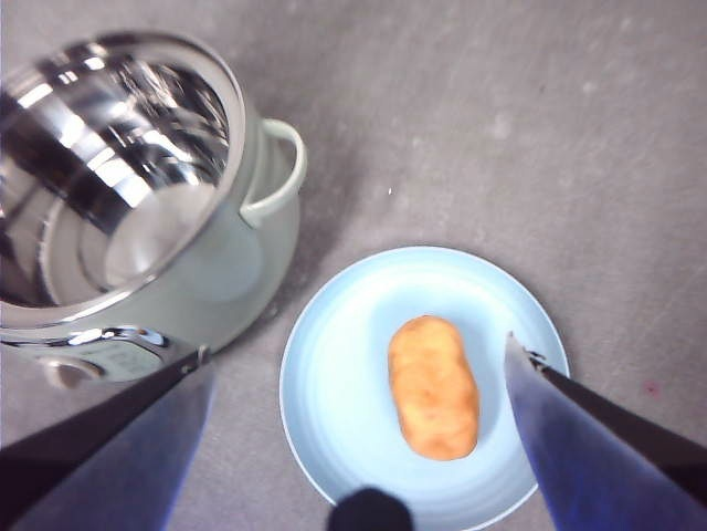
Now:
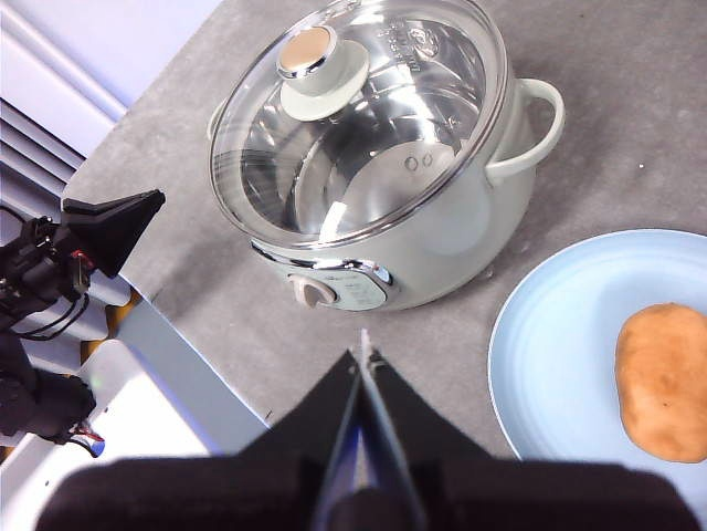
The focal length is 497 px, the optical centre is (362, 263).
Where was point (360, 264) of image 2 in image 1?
[121, 331]
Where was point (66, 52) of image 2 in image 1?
out of view
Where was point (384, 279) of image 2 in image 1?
[156, 342]
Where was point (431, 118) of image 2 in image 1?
[188, 161]
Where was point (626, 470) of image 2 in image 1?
on the gripper
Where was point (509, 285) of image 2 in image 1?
[293, 319]
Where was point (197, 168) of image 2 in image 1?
out of view
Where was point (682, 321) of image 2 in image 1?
[435, 327]
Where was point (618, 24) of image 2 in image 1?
[354, 64]
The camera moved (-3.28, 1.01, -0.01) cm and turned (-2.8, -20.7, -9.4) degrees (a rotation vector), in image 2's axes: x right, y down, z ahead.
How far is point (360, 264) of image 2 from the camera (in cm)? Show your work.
In image 1: (121, 331)
Lens distortion: small
Without the rotation = (121, 331) rotated by (2.8, 20.7, 9.4) degrees = (312, 279)
Shift in x = 312 - 360 = -48 px
Pixels from centre = 312 - 362 = -50 px
Depth = (focal length * move right - pixels from centre * move ahead) / shift = (497 * (-3.28) - (-50) * (-0.01)) / (-48) = (-1630.16 - 0.5) / (-48) = -1630.66 / (-48) = 34.0 cm
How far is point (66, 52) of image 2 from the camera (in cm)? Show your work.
In image 1: out of view, so can't triangulate
Depth by eye: about 125.5 cm
